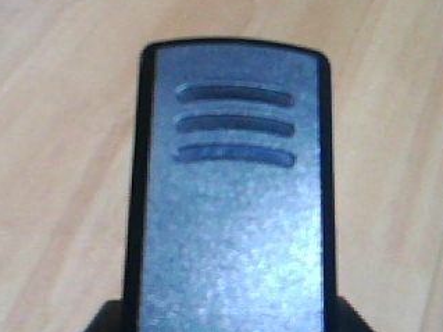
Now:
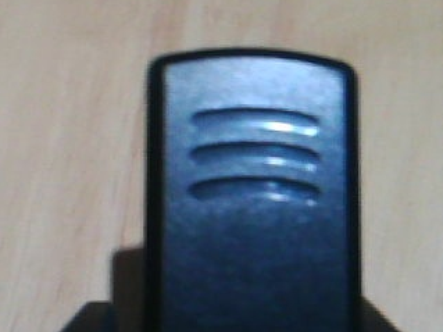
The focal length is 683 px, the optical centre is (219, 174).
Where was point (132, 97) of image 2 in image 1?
[21, 280]
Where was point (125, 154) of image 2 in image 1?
[1, 322]
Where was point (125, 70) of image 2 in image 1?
[24, 257]
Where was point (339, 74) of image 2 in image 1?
moved
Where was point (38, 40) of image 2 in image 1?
out of view
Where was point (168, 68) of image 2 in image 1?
moved
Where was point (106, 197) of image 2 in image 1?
out of view
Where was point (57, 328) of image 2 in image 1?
out of view
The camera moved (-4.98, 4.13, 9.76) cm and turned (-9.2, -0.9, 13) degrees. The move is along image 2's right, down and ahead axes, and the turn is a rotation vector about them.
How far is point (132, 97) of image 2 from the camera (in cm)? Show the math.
Match in image 1: (21, 280)
Lens distortion: small
Without the rotation = (21, 280) rotated by (9.2, 0.9, -13) degrees = (52, 210)
Disparity in y = 210 − 97 = 113 px
Pixels from centre = 210 − 174 = 36 px
Depth = (focal length × move down − pixels from centre × move ahead) ÷ disparity = (683 × 4.13 − 36 × 9.76) ÷ 113 = (2820.79 − 351.36) ÷ 113 = 2469.43 ÷ 113 = 21.9 cm
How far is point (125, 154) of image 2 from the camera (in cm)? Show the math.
Match in image 1: (1, 322)
Lens distortion: small
Without the rotation = (1, 322) rotated by (9.2, 0.9, -13) degrees = (44, 253)
Disparity in y = 253 − 154 = 99 px
Pixels from centre = 253 − 174 = 79 px
Depth = (focal length × move down − pixels from centre × move ahead) ÷ disparity = (683 × 4.13 − 79 × 9.76) ÷ 99 = (2820.79 − 771.04) ÷ 99 = 2049.75 ÷ 99 = 20.7 cm
